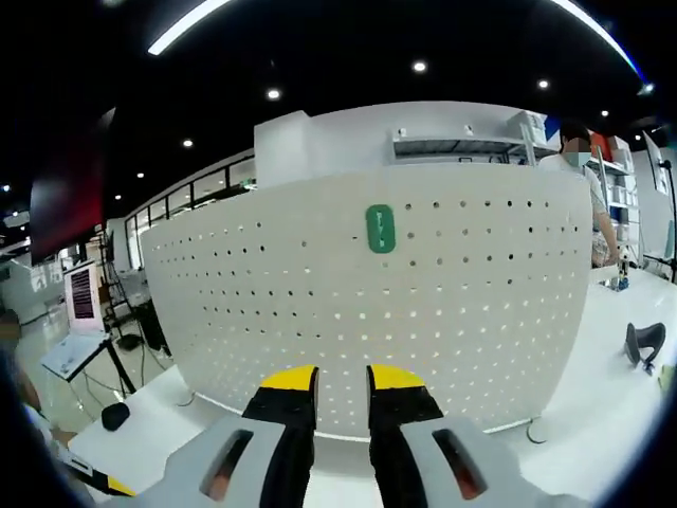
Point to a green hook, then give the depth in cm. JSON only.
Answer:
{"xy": [380, 228], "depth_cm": 20.0}

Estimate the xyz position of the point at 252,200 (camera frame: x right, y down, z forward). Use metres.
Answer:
(-0.098, -0.067, 0.225)

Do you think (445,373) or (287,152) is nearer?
(445,373)

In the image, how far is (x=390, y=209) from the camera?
0.19 meters

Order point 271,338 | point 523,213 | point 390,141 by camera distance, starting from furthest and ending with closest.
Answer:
point 390,141
point 271,338
point 523,213

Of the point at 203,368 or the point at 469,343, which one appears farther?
the point at 203,368

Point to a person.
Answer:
[599,200]

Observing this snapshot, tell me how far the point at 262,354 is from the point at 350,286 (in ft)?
0.53

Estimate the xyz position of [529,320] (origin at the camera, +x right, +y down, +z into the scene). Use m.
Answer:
(0.209, 0.065, 0.178)

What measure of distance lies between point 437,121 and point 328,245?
282.9 centimetres

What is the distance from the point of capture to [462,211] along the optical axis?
0.18m

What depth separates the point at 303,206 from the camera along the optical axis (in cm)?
21.3

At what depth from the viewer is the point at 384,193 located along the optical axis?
193 millimetres

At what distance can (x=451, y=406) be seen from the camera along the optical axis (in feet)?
0.73

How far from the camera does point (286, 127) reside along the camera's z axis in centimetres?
237.9

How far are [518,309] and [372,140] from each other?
2675 millimetres

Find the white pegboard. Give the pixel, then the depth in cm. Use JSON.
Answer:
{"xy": [455, 318], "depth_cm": 20.0}

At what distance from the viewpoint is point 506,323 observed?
18.6cm

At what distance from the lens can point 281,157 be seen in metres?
2.46

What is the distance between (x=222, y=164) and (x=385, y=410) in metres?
4.47
